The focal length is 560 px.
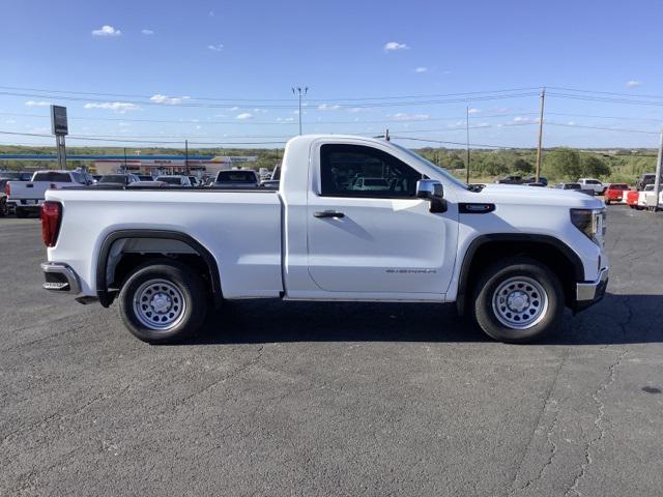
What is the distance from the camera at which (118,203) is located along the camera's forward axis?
17.7 feet

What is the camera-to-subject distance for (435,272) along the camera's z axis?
545 centimetres

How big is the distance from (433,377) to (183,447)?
7.12ft

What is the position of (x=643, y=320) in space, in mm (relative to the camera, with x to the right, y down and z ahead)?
(3678, 848, 6613)

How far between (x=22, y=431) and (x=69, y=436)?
366 millimetres

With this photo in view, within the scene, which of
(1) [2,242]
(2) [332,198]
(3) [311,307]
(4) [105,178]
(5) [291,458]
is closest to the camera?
(5) [291,458]

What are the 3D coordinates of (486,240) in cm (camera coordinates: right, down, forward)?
(148, -7, 537)

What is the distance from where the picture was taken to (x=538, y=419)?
3.97m

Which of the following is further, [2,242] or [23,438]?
[2,242]

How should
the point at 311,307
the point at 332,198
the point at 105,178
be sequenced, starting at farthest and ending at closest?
1. the point at 105,178
2. the point at 311,307
3. the point at 332,198

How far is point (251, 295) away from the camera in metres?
5.55

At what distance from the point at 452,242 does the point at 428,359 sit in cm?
113

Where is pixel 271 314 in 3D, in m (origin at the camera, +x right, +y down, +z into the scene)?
(-0.73, 0.80, 6.85)

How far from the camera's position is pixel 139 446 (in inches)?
141

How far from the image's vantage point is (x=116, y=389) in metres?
4.50

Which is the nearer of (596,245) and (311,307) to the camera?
(596,245)

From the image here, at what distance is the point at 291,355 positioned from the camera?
5.31 meters

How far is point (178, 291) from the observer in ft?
18.4

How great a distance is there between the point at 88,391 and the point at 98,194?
195 cm

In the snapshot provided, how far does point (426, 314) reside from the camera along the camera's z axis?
6809 millimetres

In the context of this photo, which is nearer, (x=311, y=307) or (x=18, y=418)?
(x=18, y=418)

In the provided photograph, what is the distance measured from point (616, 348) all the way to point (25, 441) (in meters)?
5.19

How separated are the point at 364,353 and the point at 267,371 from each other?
98cm
